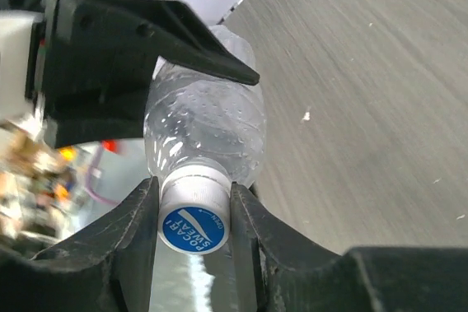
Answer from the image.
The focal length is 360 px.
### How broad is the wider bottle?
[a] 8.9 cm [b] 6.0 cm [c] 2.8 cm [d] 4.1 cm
b

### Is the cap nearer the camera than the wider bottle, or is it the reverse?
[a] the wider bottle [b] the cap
b

